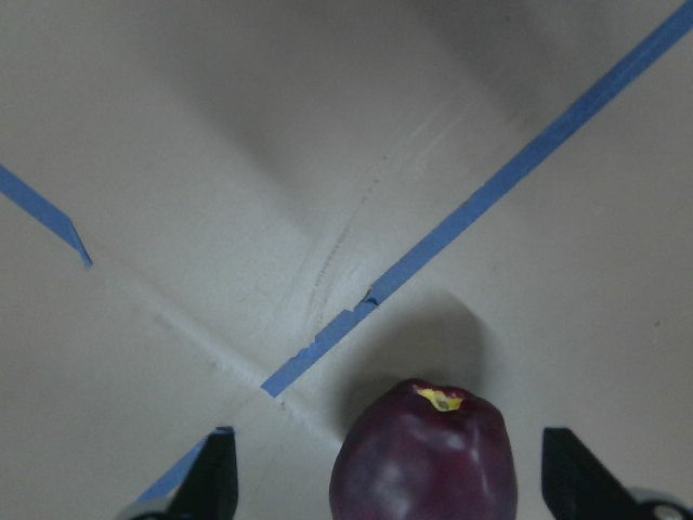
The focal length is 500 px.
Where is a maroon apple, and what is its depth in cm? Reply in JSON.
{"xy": [421, 456], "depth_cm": 19.6}
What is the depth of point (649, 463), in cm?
27.3
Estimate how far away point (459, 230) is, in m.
0.216
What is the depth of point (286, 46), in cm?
18.5
